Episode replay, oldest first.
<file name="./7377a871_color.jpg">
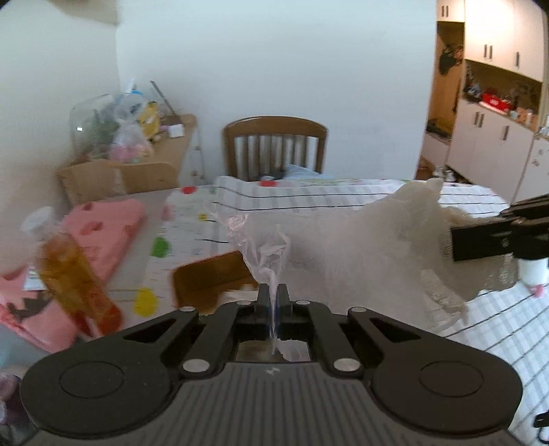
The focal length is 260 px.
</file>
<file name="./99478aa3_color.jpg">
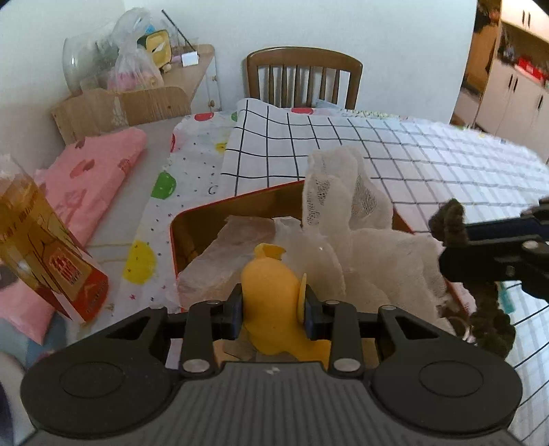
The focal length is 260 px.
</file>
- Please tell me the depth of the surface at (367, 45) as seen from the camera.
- About 86.7 cm.
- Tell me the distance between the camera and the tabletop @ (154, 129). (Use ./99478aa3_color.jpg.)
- About 43.2 cm.
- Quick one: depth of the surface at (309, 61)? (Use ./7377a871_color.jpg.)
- About 99.9 cm.
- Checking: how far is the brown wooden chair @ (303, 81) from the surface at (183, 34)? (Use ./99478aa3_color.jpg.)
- About 55.3 cm.
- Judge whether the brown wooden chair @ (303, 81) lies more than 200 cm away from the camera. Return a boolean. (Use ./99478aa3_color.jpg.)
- False
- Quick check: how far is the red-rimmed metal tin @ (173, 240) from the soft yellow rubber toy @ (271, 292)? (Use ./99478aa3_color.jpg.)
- About 9.6 cm.
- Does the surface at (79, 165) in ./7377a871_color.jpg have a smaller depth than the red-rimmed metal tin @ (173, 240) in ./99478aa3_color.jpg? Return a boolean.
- False
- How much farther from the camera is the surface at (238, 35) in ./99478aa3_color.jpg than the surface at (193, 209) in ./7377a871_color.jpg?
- 29.4 cm.
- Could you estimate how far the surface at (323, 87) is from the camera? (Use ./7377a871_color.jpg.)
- About 108.7 cm.
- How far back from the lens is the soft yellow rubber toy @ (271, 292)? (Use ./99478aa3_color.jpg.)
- About 13.1 cm.
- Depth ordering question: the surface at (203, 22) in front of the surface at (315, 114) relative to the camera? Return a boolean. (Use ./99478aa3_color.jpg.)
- False
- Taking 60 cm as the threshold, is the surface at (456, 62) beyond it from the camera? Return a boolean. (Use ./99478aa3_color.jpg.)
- True
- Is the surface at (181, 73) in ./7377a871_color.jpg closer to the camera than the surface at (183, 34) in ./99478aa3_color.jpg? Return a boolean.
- False
